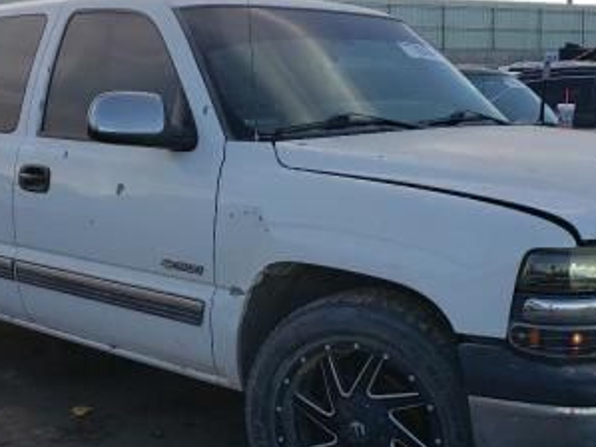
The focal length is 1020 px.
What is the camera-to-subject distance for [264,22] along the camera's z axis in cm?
444

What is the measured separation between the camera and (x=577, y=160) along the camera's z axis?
3.65 metres

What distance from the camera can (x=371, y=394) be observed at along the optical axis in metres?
3.53

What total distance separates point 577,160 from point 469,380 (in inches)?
38.8

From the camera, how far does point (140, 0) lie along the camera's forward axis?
444 centimetres

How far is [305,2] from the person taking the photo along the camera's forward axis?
4.77m

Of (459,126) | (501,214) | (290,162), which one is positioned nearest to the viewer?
(501,214)

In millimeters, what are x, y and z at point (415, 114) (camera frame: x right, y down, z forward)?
(503, -463, 4407)

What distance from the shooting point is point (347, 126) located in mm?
4099

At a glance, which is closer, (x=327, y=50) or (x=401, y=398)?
(x=401, y=398)

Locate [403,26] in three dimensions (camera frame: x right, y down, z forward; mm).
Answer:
(530, -984, 5194)

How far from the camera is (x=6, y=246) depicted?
4.84 meters

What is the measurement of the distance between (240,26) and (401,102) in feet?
2.49

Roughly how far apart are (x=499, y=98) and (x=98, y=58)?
18.3ft

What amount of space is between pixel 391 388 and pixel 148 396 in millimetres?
2141

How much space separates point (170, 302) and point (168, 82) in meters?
0.90

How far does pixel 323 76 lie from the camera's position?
430 cm

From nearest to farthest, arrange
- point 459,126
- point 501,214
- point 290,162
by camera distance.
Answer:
point 501,214, point 290,162, point 459,126

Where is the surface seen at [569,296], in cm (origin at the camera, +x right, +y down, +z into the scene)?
(81, 22, 305)

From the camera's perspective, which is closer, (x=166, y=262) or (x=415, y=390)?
(x=415, y=390)

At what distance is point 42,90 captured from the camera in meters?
4.72

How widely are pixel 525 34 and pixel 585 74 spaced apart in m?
47.7

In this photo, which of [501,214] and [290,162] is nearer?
[501,214]
